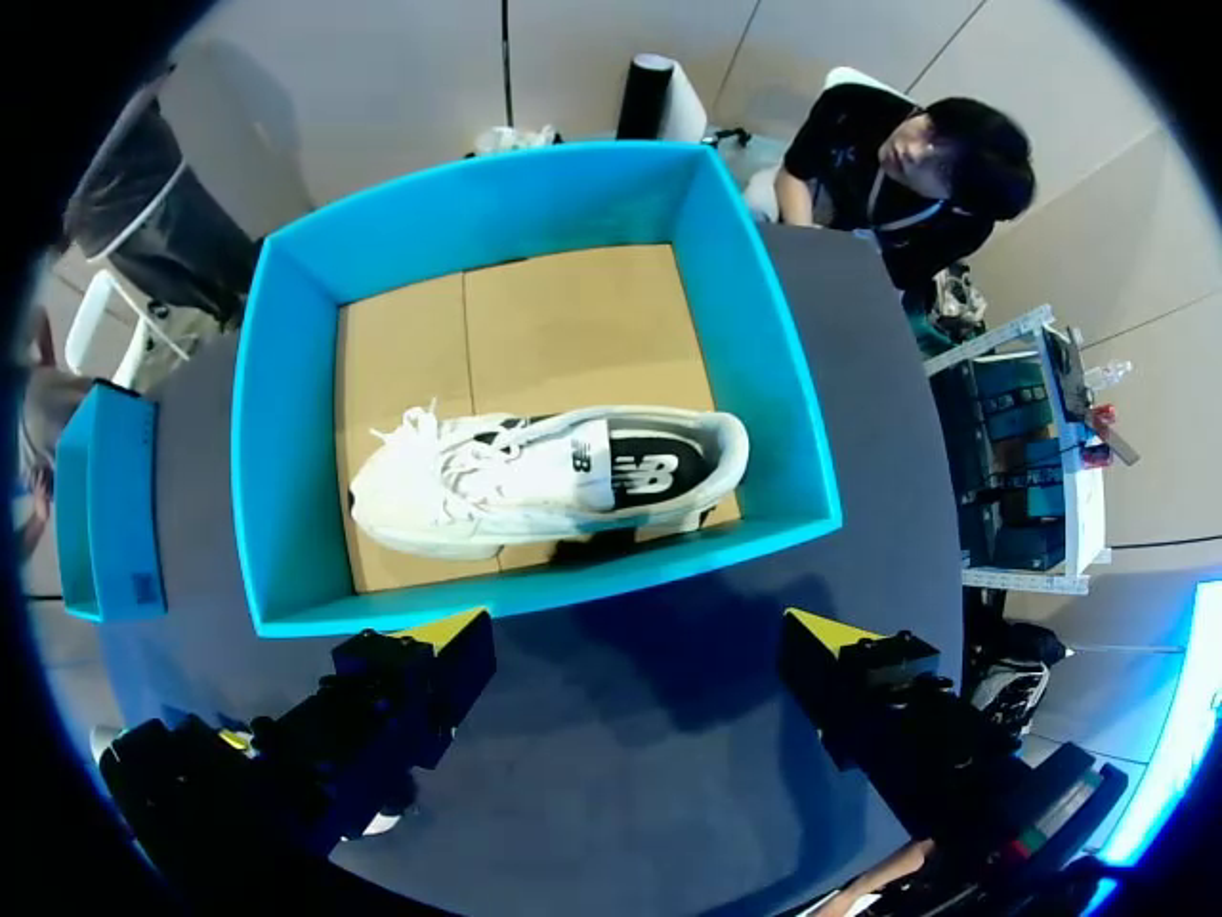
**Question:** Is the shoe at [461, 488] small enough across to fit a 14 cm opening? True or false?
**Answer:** True.

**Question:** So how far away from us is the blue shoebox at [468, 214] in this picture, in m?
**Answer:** 0.260 m.

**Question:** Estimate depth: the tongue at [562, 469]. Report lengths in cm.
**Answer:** 22.8 cm.

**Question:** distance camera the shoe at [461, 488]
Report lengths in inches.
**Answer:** 9.2 in.

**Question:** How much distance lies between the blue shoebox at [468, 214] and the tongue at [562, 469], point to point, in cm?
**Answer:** 23.1 cm.

